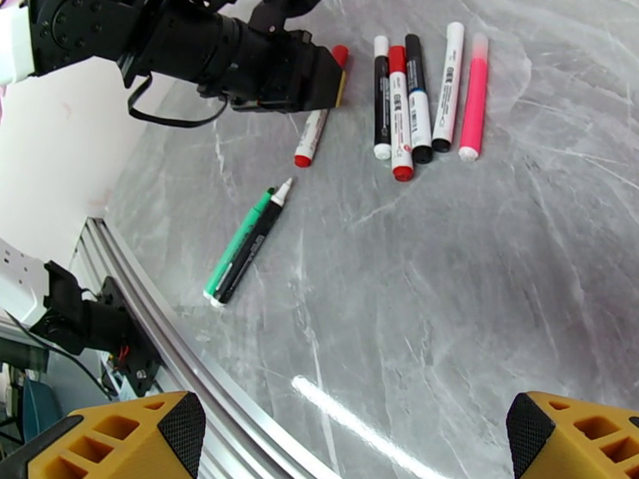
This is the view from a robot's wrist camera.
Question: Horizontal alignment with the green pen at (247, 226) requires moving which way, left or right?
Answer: left

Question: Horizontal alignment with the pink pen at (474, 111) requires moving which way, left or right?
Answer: right

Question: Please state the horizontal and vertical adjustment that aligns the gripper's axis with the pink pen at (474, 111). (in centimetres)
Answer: 9.2 centimetres to the right; 5.2 centimetres up

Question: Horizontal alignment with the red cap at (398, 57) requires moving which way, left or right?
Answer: right

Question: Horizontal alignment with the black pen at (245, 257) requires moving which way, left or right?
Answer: left

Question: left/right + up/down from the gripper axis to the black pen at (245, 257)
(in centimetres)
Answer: 10.1 centimetres to the left; 7.9 centimetres down

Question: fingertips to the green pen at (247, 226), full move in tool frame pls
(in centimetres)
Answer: 10.1 centimetres to the left; 5.7 centimetres down; 24.0 centimetres forward

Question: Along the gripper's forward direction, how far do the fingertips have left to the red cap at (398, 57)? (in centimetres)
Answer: 29.5 centimetres

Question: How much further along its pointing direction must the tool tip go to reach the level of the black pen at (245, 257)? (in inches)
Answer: 8.7 inches

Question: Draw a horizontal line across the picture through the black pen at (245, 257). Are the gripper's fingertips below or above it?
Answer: below

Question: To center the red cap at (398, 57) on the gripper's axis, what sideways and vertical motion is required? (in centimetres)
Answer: 3.9 centimetres to the right; 9.2 centimetres up

